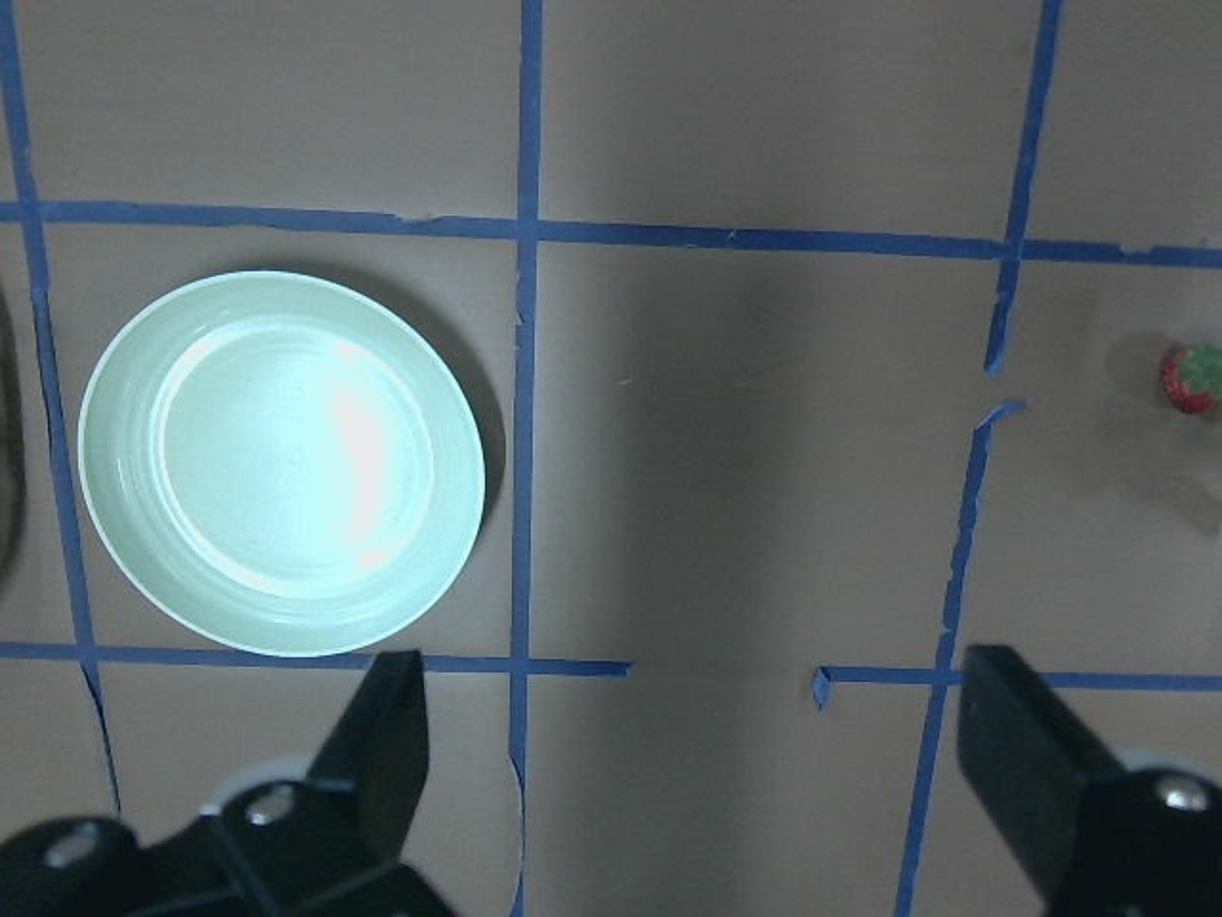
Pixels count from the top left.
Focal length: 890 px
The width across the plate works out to 0.198 metres.
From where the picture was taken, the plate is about 0.456 metres away.
